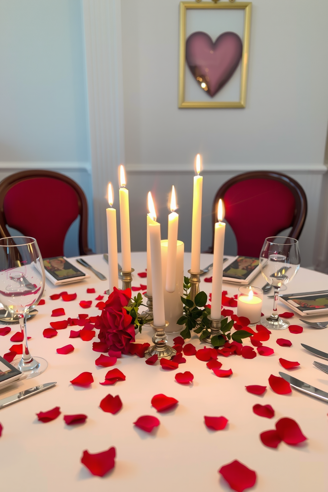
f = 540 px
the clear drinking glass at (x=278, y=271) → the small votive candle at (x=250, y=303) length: 3.6 inches.
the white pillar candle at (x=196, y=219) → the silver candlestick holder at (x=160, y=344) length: 10.2 inches.
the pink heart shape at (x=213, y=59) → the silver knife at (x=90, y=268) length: 50.7 inches.
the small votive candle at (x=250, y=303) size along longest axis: 3.3 inches.
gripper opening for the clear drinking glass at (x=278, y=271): 2.9 inches.
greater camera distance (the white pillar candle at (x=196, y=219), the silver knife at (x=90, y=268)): The silver knife.
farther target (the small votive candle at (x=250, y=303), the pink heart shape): The pink heart shape.
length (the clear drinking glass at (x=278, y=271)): 7.9 inches.
